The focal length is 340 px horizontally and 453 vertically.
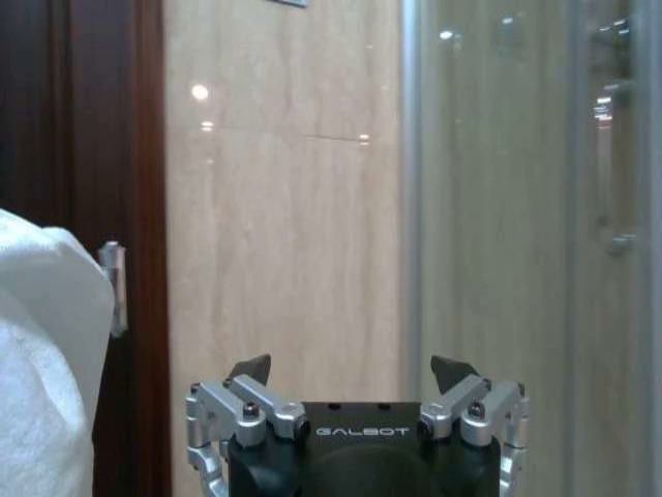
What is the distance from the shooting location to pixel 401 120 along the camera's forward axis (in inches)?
31.11

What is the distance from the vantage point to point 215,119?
668 mm

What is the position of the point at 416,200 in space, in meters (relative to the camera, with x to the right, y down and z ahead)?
(0.184, -0.086, 0.778)

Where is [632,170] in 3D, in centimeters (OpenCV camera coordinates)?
(33.9, -6.8, 38.7)

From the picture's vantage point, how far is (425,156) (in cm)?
76.1

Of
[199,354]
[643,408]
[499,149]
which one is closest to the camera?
[643,408]

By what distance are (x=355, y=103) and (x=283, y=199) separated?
23.1cm

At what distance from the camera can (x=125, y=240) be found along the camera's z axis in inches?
27.69

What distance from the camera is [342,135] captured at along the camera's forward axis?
75.2cm

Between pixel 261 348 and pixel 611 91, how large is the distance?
25.39 inches

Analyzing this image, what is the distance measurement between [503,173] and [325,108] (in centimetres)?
37.4

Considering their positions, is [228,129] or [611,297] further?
[228,129]

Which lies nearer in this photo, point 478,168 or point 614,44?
point 614,44

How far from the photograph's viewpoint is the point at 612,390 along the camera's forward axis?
0.408 meters

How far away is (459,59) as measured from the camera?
2.216 ft

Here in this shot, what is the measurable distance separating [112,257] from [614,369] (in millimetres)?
855

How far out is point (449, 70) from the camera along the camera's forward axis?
0.699m

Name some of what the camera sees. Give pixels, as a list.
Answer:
- towel (47, 362)
